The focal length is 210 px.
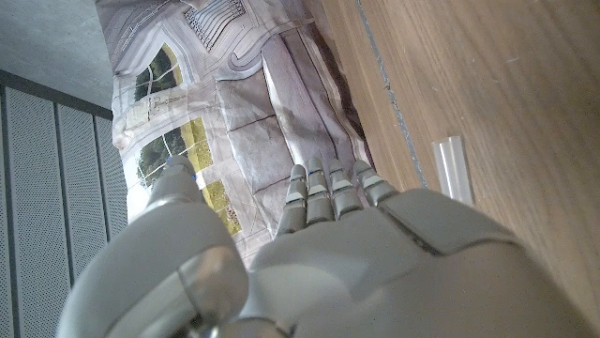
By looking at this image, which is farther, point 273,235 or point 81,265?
point 81,265

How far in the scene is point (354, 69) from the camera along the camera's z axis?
1.580 ft

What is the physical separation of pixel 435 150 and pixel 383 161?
259 millimetres

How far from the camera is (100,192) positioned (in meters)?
1.258

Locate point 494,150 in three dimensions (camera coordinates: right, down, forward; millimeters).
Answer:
(146, -16, 153)

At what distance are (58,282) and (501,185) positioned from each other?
1.593m

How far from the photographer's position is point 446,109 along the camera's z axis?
0.195 metres

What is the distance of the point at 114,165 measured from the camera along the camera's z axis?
1.379 metres

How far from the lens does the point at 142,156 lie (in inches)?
25.19

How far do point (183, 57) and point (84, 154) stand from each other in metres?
1.039

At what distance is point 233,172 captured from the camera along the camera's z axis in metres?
0.585

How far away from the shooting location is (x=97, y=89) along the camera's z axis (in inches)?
51.03

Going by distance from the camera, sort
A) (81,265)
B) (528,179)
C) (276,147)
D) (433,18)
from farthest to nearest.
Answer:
(81,265), (276,147), (433,18), (528,179)

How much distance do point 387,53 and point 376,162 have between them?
0.898 ft

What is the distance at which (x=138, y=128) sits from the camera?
2.131ft

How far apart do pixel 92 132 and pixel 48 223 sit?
564 mm

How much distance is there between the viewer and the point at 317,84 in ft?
1.919

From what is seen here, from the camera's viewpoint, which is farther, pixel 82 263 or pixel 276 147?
pixel 82 263

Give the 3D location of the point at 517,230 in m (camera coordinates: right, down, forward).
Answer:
(0.163, 0.038, 0.153)

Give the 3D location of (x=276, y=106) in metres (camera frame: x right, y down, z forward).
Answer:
(-0.058, -0.187, 0.625)

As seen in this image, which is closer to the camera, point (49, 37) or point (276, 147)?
point (276, 147)

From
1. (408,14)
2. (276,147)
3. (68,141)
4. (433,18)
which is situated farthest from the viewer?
(68,141)

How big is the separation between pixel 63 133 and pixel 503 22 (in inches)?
70.43
